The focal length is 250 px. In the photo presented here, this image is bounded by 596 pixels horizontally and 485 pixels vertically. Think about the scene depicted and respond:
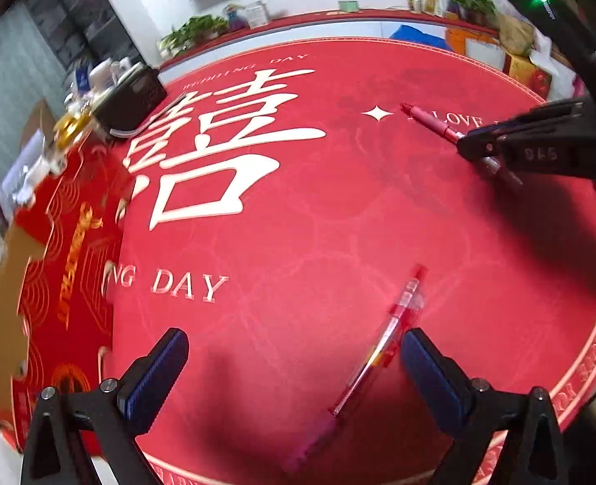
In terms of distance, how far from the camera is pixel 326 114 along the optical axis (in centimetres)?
22.3

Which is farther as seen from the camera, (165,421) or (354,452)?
(165,421)

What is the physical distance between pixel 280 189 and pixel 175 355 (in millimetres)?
132

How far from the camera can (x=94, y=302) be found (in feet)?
0.479

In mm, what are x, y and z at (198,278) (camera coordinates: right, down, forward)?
(-67, 24, 161)

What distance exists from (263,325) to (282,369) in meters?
0.027

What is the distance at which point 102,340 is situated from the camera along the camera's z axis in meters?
0.140

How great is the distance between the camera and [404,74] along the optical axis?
0.248 m

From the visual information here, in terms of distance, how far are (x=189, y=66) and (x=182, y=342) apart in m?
2.001

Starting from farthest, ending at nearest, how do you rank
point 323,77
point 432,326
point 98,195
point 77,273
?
point 323,77, point 98,195, point 77,273, point 432,326

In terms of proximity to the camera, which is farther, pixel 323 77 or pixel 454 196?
pixel 323 77

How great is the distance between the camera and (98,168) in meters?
0.185

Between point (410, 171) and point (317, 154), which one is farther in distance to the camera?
point (317, 154)

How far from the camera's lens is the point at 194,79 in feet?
1.361

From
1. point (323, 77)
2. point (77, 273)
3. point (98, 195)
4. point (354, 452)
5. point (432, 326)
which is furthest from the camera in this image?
point (323, 77)

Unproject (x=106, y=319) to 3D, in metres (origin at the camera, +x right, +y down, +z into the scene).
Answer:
(-0.152, 0.058, 0.153)

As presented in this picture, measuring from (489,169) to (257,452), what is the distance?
247mm

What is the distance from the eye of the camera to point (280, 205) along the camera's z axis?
0.576 feet

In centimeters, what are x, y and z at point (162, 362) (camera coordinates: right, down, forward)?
(-5.3, 4.6, 8.1)

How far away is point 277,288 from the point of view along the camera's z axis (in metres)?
0.145

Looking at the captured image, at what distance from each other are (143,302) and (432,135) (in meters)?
0.269

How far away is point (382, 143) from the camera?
0.611 ft

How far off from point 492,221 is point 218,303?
7.32 inches
